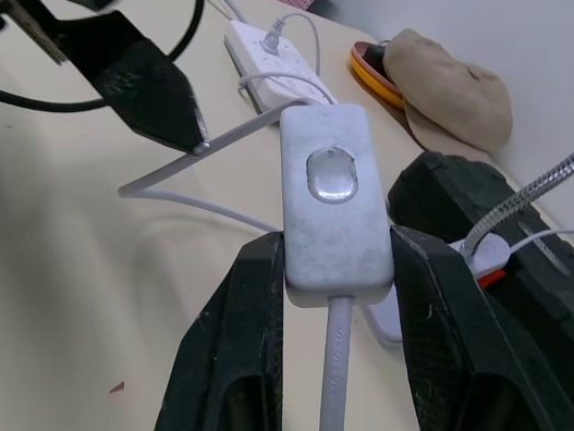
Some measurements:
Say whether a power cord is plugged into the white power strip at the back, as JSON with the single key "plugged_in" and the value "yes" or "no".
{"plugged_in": "yes"}

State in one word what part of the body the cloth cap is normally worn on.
Head

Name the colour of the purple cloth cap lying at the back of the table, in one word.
Tan

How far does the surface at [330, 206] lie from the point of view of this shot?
0.099 m

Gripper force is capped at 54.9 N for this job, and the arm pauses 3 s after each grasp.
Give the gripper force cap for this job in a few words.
54.9 N

